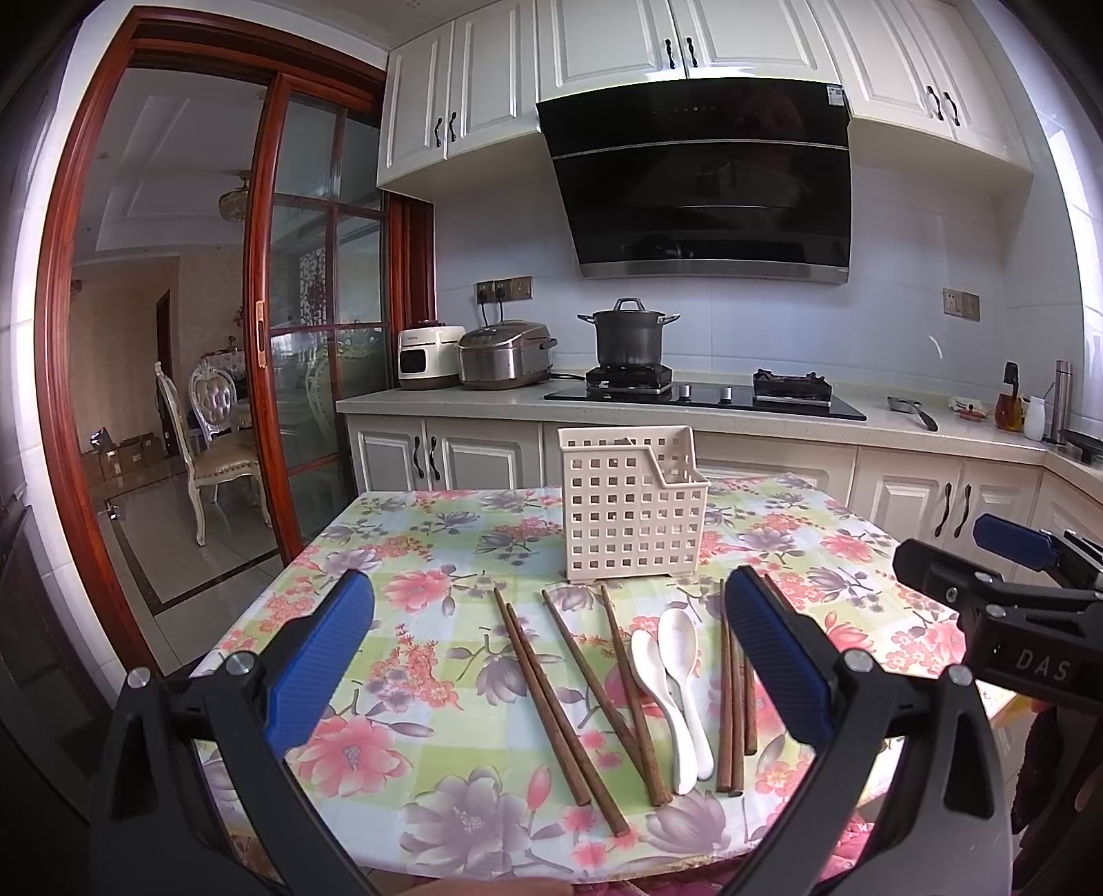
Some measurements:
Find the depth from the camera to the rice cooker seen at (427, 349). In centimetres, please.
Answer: 140.9 cm
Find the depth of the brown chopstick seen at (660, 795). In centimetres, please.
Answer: 18.4 cm
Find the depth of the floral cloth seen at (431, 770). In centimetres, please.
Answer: 21.1 cm
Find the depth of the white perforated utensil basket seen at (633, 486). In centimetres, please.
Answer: 40.1 cm
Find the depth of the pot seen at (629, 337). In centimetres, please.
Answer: 111.6 cm
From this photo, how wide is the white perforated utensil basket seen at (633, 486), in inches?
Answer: 5.7 in
